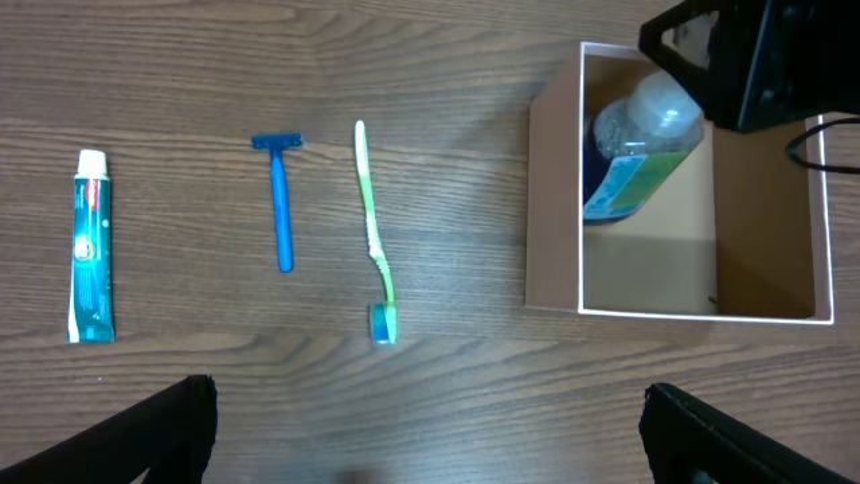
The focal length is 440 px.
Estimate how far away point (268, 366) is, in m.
0.35
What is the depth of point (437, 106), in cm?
39.1
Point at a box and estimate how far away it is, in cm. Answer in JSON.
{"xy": [715, 256], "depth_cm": 40.5}
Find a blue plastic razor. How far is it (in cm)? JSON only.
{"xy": [276, 143], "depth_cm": 36.1}
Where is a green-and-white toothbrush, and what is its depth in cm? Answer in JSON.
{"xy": [383, 309], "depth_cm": 35.2}
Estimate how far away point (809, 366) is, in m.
0.41
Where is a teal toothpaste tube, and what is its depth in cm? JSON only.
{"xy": [90, 311], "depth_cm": 32.6}
